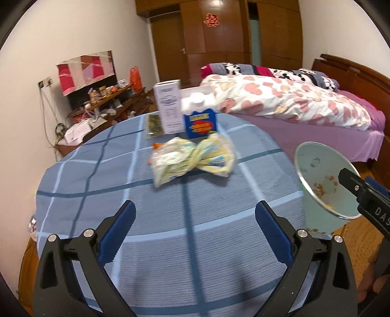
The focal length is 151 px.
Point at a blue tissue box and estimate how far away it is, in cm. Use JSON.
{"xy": [200, 122], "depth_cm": 32.5}
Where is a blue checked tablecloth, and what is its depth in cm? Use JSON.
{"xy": [170, 232], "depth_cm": 18.2}
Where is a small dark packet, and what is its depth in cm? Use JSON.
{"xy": [153, 124], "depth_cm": 39.7}
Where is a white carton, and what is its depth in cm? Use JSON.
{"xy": [169, 107], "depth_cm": 33.1}
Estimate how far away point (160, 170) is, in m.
0.229
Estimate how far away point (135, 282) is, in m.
0.123
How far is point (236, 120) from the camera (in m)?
0.375
